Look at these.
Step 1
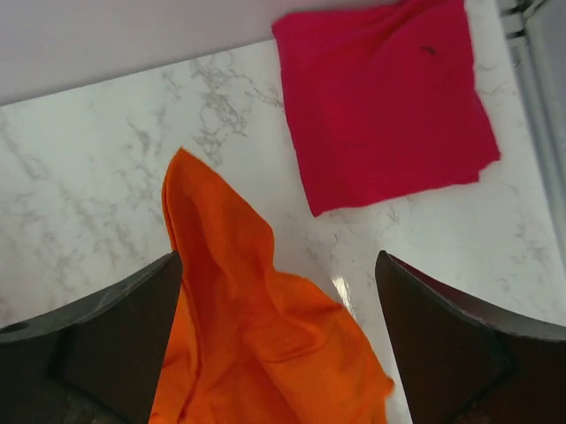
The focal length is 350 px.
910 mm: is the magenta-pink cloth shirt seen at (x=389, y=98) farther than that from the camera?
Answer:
No
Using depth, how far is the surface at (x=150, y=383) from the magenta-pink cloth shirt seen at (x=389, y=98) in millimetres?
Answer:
370 mm
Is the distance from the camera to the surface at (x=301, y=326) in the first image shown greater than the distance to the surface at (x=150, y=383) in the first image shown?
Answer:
Yes
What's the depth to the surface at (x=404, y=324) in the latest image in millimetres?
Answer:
115 mm
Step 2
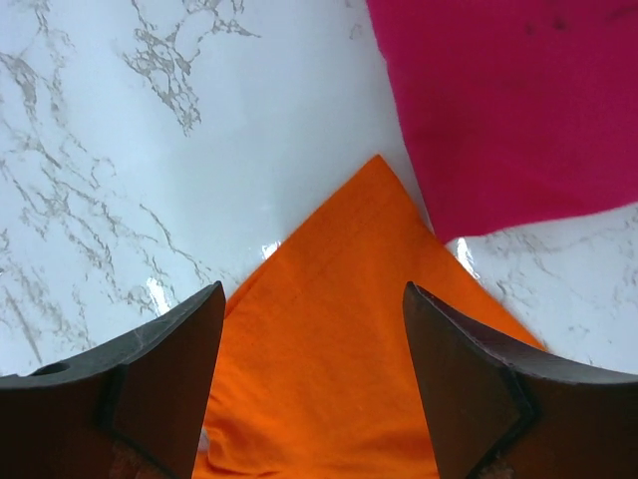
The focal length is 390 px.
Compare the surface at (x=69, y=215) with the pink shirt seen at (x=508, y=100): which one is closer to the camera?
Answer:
The pink shirt seen at (x=508, y=100)
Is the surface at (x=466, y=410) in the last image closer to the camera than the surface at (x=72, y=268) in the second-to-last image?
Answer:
Yes
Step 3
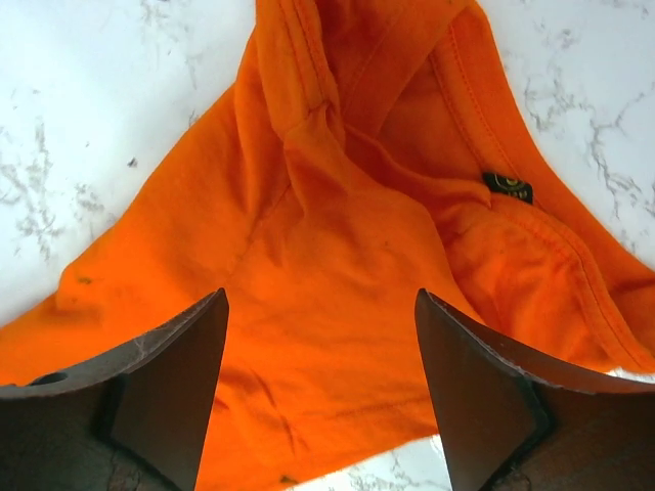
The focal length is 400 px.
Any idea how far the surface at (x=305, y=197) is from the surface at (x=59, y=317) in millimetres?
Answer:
167 mm
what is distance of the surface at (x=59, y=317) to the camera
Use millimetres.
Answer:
226 mm
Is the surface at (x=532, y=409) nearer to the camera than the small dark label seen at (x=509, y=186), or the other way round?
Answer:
The surface at (x=532, y=409)
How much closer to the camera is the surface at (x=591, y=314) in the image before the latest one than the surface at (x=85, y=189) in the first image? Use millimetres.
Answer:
265 mm
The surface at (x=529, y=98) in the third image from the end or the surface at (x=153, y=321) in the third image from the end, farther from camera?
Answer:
The surface at (x=529, y=98) in the third image from the end
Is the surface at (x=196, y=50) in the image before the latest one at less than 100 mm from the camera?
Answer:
No
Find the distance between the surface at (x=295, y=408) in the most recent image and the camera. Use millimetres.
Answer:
222 mm
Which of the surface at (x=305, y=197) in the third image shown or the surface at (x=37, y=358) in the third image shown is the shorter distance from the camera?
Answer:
The surface at (x=305, y=197) in the third image shown
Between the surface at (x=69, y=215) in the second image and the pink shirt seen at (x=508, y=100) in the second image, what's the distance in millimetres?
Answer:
220 mm
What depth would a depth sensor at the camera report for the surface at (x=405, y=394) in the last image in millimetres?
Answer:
206 mm
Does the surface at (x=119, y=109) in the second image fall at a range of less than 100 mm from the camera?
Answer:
No
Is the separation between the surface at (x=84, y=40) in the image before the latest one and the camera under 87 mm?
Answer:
No
